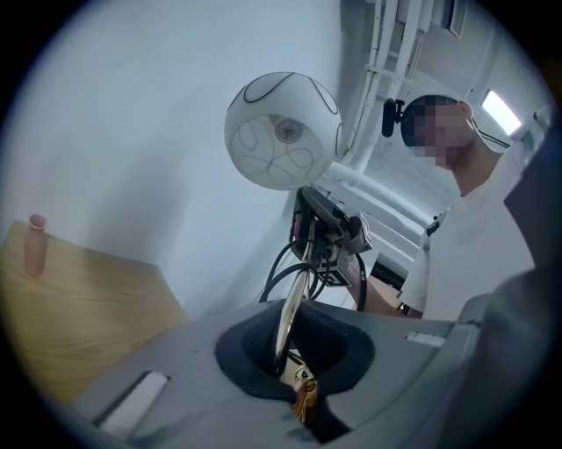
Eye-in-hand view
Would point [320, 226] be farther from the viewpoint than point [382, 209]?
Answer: Nope
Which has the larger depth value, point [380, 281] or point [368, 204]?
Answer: Point [380, 281]
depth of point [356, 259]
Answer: 9.1 inches
